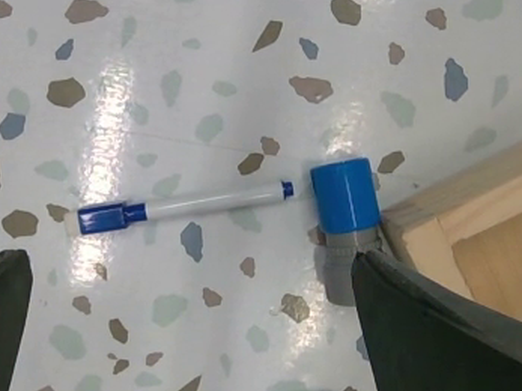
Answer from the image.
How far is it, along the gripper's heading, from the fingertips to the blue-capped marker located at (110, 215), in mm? ~94 mm
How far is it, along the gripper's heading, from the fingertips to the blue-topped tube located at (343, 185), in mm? ~89 mm
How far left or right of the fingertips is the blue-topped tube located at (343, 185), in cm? 6.8 cm right
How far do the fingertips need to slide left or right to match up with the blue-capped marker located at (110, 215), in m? 0.039 m left
